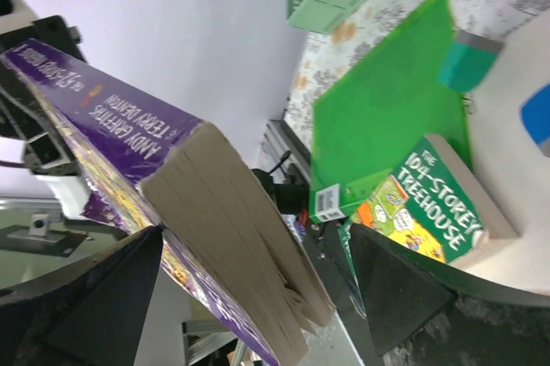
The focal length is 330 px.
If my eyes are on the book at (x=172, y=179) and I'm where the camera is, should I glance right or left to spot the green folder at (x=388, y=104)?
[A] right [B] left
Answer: [A]
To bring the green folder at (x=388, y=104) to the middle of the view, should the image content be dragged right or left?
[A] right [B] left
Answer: [B]
